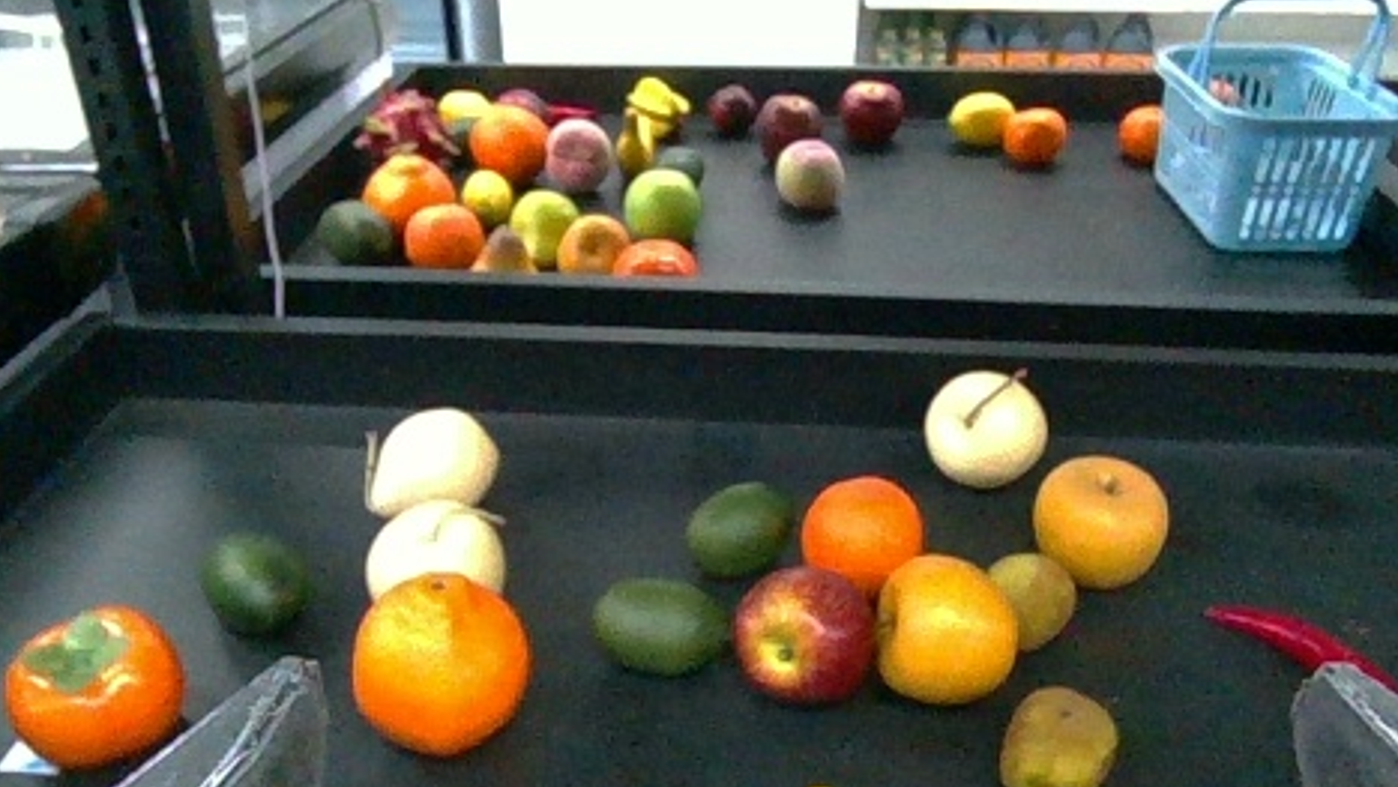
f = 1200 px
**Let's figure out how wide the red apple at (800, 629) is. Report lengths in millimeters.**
78mm

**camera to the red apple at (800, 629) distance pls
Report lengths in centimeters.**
66.9cm

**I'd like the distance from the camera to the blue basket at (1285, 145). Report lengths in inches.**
48.6in

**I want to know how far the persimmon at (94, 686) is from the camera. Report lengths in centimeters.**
62.8cm

